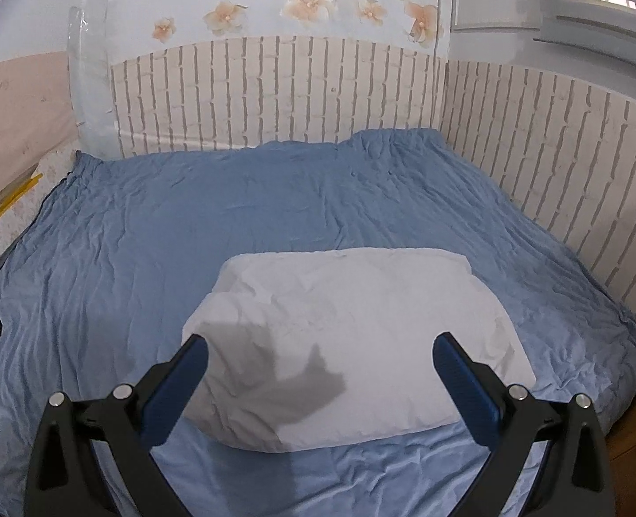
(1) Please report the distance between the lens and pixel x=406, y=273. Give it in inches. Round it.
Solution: approx. 18 inches
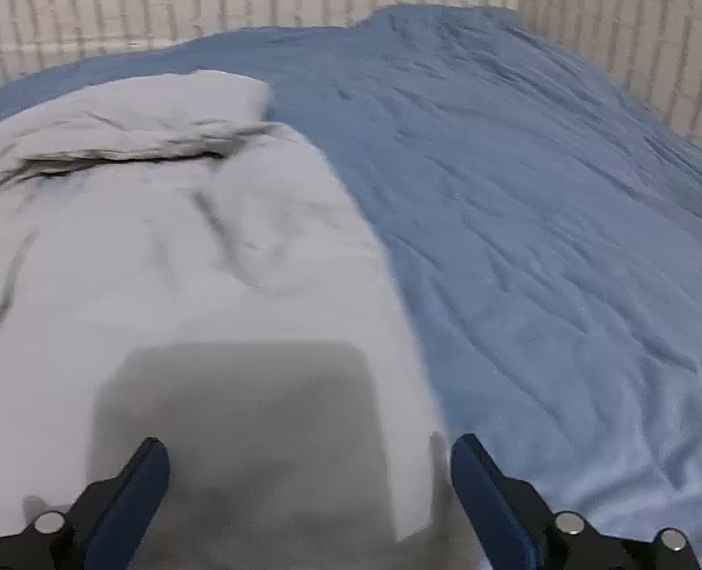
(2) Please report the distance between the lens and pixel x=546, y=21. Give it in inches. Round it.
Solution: approx. 45 inches
